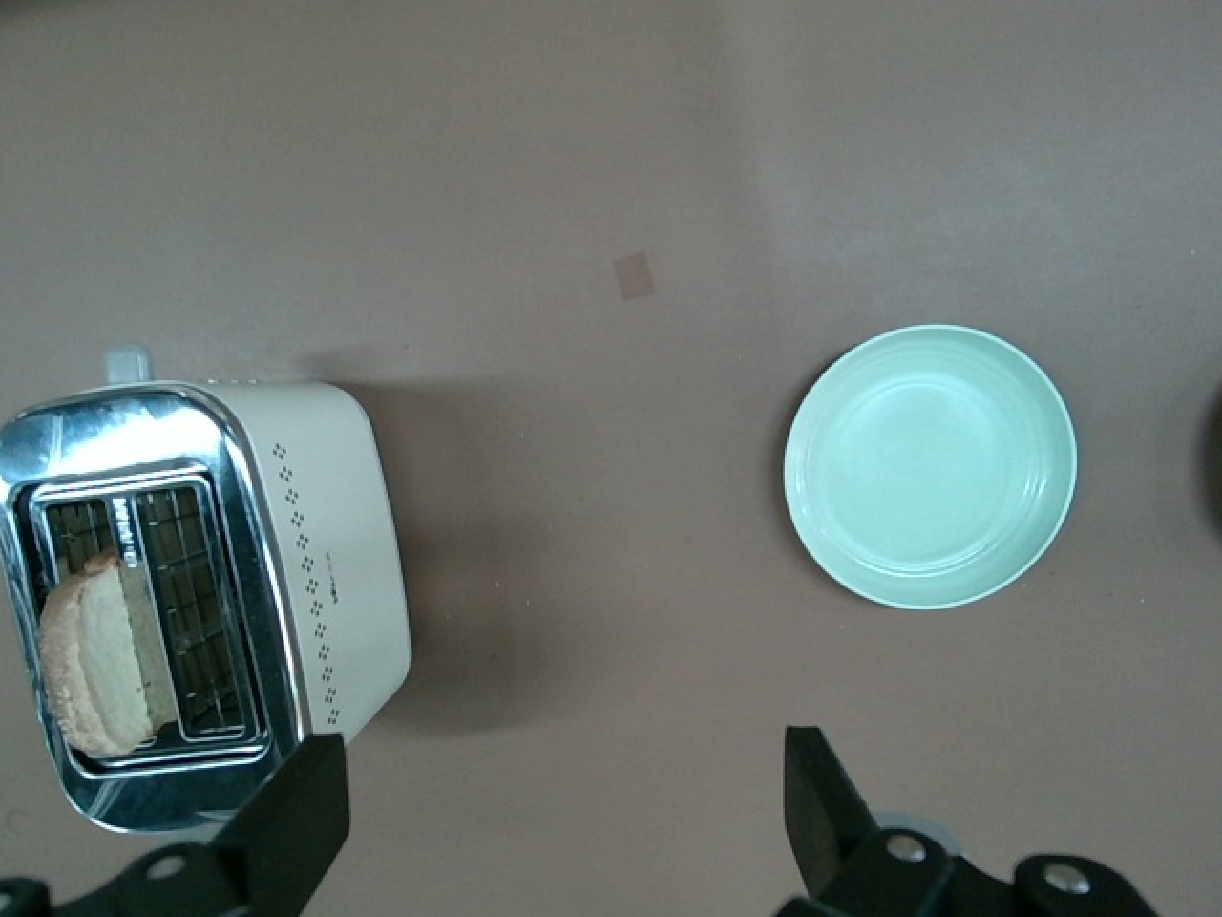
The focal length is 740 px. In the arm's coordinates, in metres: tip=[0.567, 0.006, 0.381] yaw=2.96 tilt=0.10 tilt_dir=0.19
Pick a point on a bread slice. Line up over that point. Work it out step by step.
Bread slice: pixel (96, 660)
Spot straight below the gripper: (650, 485)
Error right in the picture ≈ -0.269 m
Error up in the picture ≈ -0.054 m
Picture right, in the arm's axes = (cos(yaw), sin(yaw)) = (cos(2.96), sin(2.96)) = (-0.984, 0.181)
Picture up, in the arm's axes = (-sin(yaw), cos(yaw)) = (-0.181, -0.984)
Move = error right × picture right + error up × picture up = -0.269 × (-0.984, 0.181) + (-0.054) × (-0.181, -0.984) = (0.274, 0.004) m
New position = tip + move = (0.567, 0.006) + (0.274, 0.004) = (0.841, 0.010) m
Length of the move = √(0.274² + 0.004²) = 0.274 m
Lined up already (within 0.02 m)? 0.274 ≥ 0.02, so no
